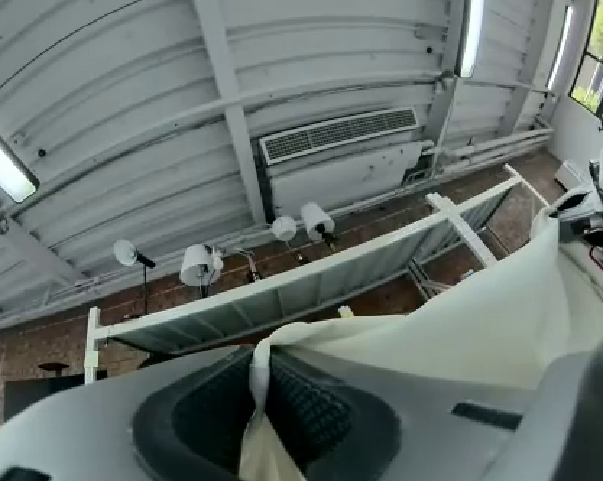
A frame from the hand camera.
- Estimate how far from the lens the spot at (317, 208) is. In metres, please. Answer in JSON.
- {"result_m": 1.211}
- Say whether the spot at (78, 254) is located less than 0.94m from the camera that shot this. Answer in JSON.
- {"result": false}
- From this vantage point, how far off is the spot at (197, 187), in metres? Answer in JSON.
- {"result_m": 1.504}
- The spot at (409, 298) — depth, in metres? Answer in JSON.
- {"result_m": 1.491}
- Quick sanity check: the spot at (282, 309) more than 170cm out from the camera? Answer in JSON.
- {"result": false}
